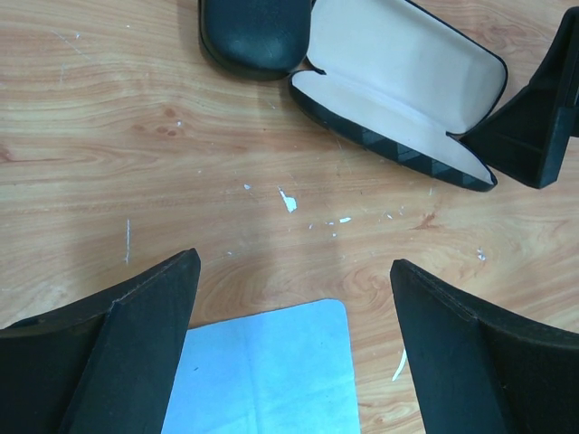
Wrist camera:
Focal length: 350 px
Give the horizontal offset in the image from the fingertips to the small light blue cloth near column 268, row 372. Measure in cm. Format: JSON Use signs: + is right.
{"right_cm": -1.4}
